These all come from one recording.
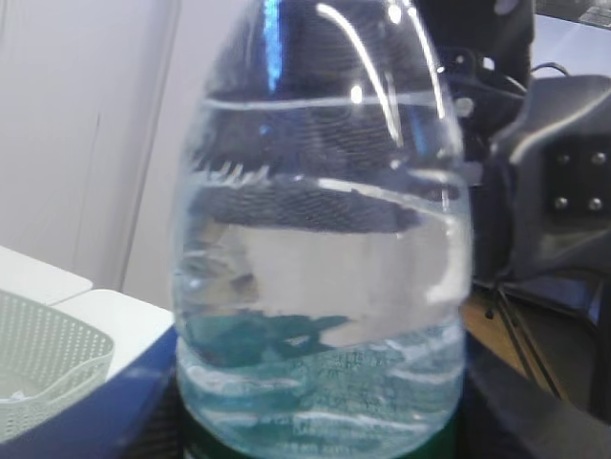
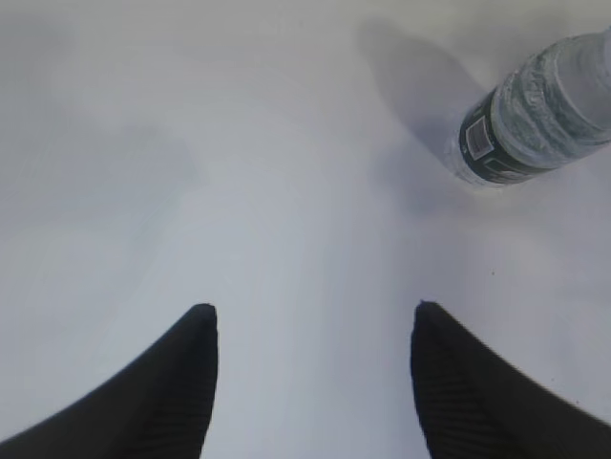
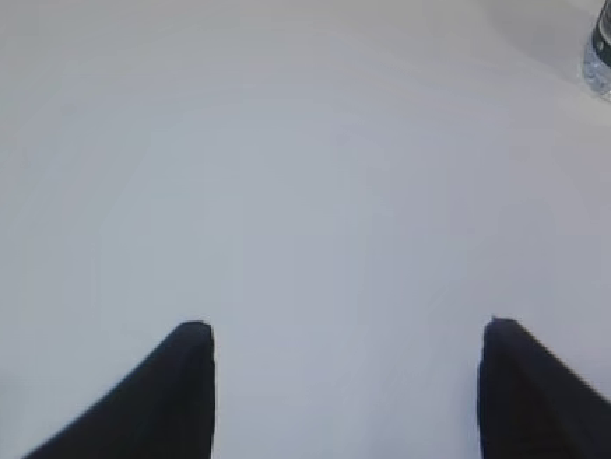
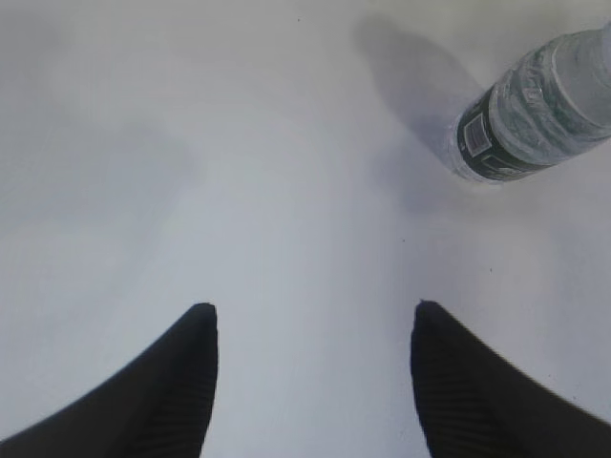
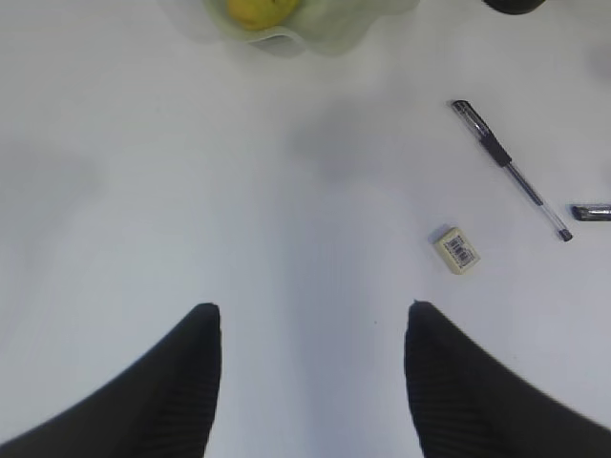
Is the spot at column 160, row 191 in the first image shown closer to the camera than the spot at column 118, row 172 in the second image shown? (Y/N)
N
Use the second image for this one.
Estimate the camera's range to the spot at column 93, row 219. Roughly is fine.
33 centimeters
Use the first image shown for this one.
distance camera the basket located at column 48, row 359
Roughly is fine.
45 centimeters
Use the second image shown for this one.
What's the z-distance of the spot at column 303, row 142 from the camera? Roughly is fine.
34 centimeters
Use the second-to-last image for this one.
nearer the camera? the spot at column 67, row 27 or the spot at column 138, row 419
the spot at column 138, row 419
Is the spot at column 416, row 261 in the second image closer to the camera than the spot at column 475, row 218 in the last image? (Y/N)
Y
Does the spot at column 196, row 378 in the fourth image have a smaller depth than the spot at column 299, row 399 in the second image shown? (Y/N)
Y
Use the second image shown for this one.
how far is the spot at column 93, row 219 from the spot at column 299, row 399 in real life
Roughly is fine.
19 centimeters
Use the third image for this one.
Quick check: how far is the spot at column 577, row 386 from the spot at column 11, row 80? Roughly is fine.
44 centimeters
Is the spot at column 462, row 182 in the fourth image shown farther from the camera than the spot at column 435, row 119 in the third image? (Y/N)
N
